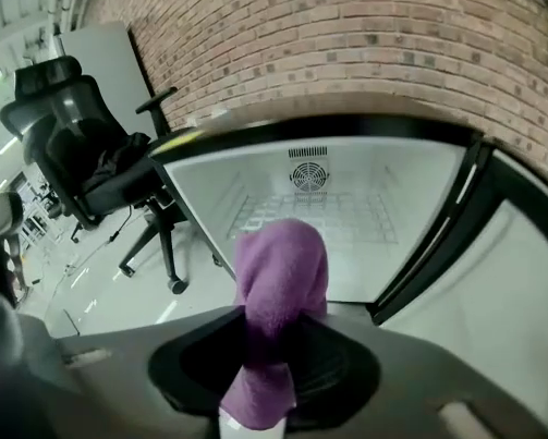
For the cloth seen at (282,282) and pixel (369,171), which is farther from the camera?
pixel (369,171)
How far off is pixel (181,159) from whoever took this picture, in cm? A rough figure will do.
19
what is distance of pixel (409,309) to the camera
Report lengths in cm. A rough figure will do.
22
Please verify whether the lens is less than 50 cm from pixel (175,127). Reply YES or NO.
NO
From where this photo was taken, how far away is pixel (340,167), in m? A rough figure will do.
0.37
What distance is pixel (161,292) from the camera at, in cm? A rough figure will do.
57
